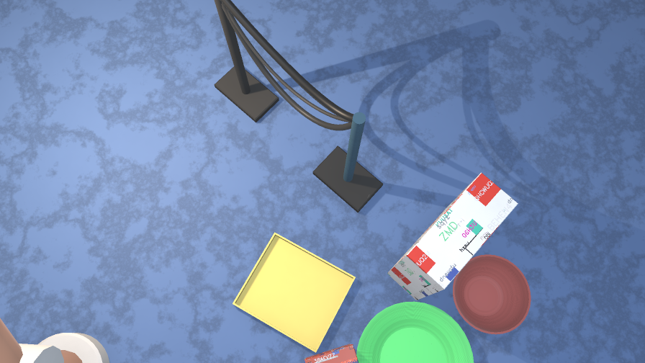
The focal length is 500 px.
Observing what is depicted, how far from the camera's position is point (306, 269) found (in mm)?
831

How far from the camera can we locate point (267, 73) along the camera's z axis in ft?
2.490

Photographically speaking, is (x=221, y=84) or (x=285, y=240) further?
(x=221, y=84)

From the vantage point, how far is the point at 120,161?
2.911ft

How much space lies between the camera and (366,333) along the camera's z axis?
2.574 ft

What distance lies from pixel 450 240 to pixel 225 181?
411 millimetres

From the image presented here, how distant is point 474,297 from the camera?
2.686 ft

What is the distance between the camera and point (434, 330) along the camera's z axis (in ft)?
2.623

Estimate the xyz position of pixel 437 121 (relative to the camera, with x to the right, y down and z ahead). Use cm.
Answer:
(21.0, -11.0, 91.7)

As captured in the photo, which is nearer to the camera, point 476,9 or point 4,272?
point 4,272

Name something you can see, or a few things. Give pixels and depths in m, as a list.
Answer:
- box (453, 238): 0.657 m
- tray (294, 292): 0.820 m
- bowl (492, 294): 0.820 m

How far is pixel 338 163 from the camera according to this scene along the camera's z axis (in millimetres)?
874

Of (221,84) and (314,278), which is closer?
(314,278)

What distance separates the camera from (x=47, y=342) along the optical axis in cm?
76.2

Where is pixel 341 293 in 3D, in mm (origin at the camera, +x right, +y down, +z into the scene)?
(31, 183, 820)

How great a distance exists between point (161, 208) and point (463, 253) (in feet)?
1.666

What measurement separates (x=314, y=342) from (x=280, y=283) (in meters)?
0.109

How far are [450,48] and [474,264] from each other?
417 millimetres
